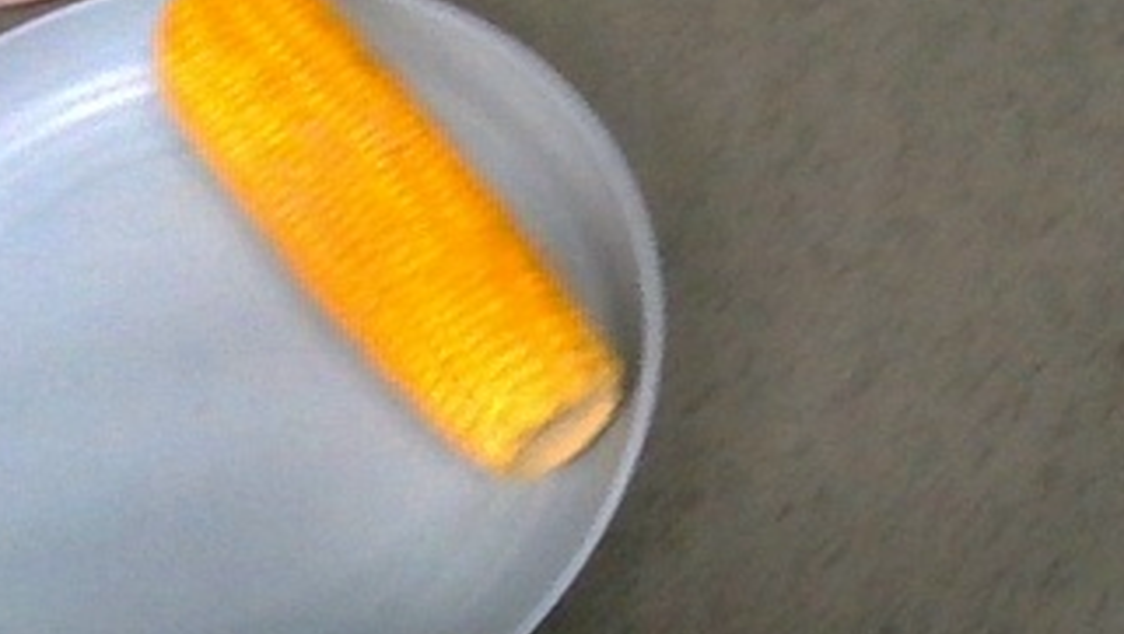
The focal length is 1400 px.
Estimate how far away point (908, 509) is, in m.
0.305
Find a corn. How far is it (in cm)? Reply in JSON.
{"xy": [306, 127], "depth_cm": 32.0}
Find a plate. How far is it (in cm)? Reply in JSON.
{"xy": [47, 453], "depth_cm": 33.9}
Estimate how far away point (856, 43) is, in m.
0.373
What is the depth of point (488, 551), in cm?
30.6
